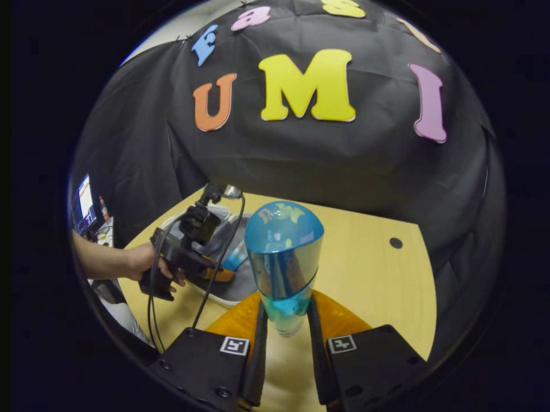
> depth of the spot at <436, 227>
Looks like 598 mm.
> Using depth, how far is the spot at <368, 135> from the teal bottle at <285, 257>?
Looks like 661 mm.
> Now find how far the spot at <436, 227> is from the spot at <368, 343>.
roughly 858 mm
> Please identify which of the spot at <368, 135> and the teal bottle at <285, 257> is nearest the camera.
The closer one is the teal bottle at <285, 257>.
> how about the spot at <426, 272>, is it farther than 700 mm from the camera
No
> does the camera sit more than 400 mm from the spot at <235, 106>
Yes
